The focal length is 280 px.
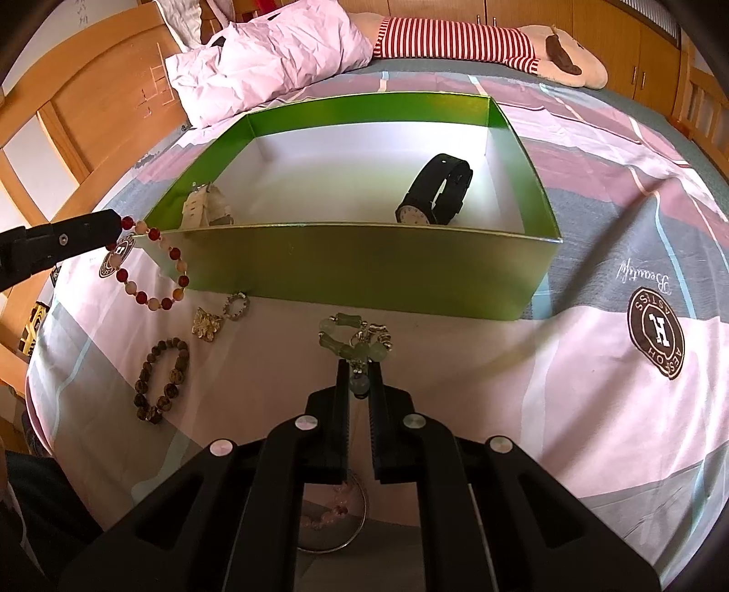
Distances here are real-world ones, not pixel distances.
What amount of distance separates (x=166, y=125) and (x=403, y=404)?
2.660 ft

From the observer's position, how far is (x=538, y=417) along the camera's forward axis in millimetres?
121

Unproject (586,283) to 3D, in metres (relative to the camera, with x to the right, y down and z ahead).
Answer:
(0.156, -0.010, 0.147)

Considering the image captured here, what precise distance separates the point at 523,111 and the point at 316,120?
351 mm

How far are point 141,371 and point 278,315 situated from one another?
5.14 inches

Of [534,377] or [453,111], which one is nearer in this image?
[534,377]

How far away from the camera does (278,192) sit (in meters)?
0.267

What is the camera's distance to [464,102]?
0.209 meters

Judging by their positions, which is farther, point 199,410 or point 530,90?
point 530,90

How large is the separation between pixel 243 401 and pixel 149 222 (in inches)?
6.23

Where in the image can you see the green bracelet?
[353,339]

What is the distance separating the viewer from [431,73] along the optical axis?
1.560 feet

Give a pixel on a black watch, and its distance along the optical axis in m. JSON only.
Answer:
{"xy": [435, 191], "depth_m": 0.165}

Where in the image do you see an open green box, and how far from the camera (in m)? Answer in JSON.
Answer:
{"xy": [365, 269], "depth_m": 0.141}

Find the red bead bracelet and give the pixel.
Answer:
(153, 269)

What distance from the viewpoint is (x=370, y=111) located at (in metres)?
0.239

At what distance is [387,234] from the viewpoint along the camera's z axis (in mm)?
117

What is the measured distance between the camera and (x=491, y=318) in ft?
0.511

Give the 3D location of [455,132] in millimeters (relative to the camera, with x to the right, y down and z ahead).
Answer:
(97, -168, 239)

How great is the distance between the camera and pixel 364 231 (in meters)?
0.117

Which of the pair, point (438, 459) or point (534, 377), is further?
point (534, 377)
